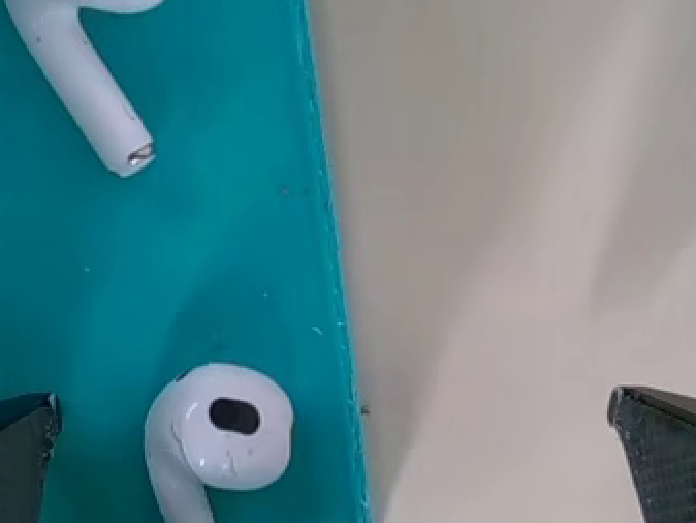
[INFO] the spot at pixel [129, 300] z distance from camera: 11cm
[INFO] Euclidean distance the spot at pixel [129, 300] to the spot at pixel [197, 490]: 3cm
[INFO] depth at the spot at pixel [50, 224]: 10cm
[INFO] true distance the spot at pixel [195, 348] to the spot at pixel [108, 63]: 4cm
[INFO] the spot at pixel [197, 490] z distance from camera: 11cm
